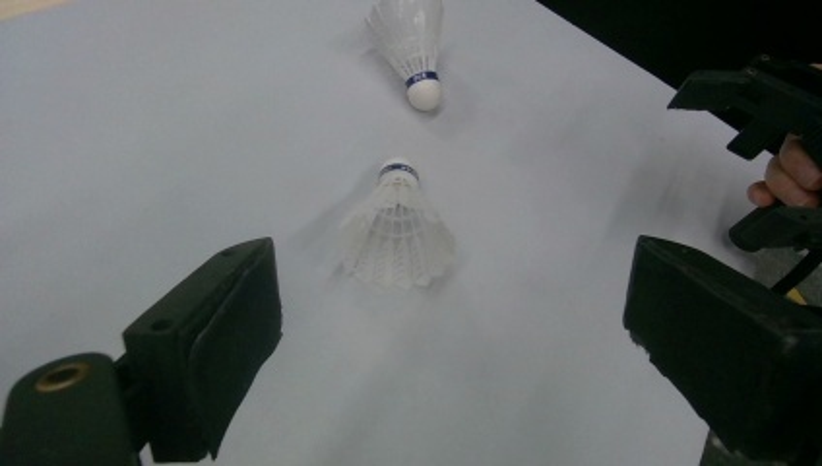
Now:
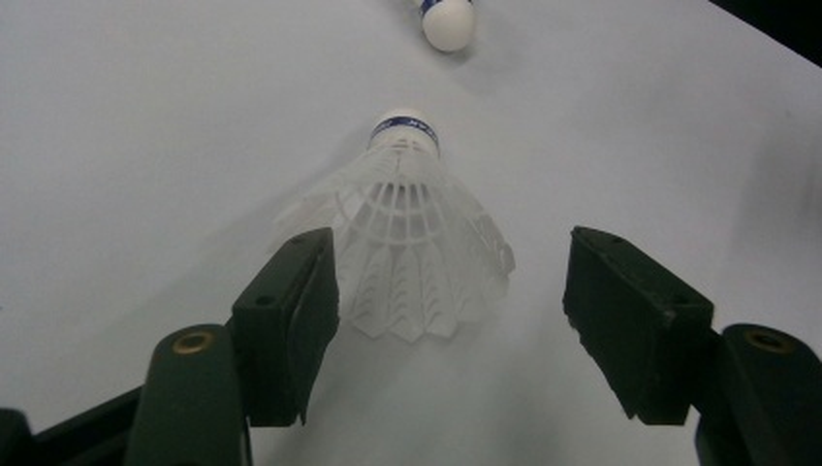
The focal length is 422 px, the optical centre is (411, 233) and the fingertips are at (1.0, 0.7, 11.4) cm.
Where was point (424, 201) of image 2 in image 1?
[411, 218]
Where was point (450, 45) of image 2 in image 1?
[426, 106]
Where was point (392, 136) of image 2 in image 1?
[391, 177]
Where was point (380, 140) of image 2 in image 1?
[384, 180]
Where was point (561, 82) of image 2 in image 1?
[502, 126]
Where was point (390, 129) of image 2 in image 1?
[389, 172]
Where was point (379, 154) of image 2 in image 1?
[384, 190]
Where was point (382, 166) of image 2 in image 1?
[387, 197]
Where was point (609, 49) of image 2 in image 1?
[538, 98]
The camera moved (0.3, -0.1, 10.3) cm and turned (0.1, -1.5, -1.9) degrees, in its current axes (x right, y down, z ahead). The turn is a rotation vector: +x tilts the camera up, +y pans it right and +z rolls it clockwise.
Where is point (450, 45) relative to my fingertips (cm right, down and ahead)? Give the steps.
In image 1: (426, 106)
Lens distortion: small
With the camera's turn undone = (426, 106) rotated by (-0.1, 1.5, 1.9) degrees = (441, 107)
Disparity in y = 107 - 45 = 62 px
Pixels from centre = 107 - 233 = -126 px
Depth = (focal length × move down - pixels from centre × move ahead) / disparity = (422 × (-0.1) - (-126) × 10.3) / 62 = (-42.2 - (-1297.8)) / 62 = 1255.6 / 62 = 20.3 cm
Right of the camera = (x - centre x) × depth / focal length = (450 - 411) × 20.3 / 422 = 1.9 cm
Down from the camera = (y - centre y) × depth / focal length = (45 - 233) × 20.3 / 422 = -9.0 cm
Offset = (right, down, depth) - fingertips = (1.9, -9.0, 20.3) - (1.0, 0.7, 11.4) = (0.9, -9.7, 8.9) cm
Between the fingers? no
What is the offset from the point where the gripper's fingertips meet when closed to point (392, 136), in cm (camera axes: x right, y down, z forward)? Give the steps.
In image 1: (391, 177)
Lens distortion: small
With the camera's turn undone = (391, 177) rotated by (-0.1, 1.5, 1.9) degrees = (404, 177)
Disparity in y = 177 - 136 = 41 px
Pixels from centre = 177 - 233 = -56 px
Depth = (focal length × move down - pixels from centre × move ahead) / disparity = (422 × (-0.1) - (-56) × 10.3) / 41 = (-42.2 - (-576.8)) / 41 = 534.6 / 41 = 13.0 cm
Right of the camera = (x - centre x) × depth / focal length = (392 - 411) × 13.0 / 422 = -0.6 cm
Down from the camera = (y - centre y) × depth / focal length = (136 - 233) × 13.0 / 422 = -3.0 cm
Offset = (right, down, depth) - fingertips = (-0.6, -3.0, 13.0) - (1.0, 0.7, 11.4) = (-1.6, -3.7, 1.6) cm
Between the fingers? no
